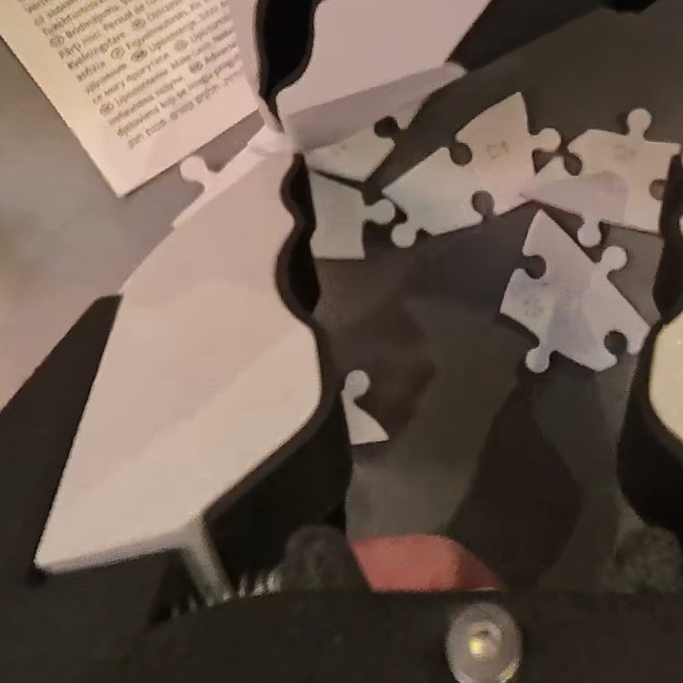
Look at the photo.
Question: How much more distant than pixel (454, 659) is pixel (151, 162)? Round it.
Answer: 4 inches

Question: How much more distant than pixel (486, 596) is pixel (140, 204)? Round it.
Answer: 4 inches

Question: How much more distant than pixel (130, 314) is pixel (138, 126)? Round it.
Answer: 2 inches

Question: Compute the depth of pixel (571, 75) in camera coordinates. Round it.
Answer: 5 inches

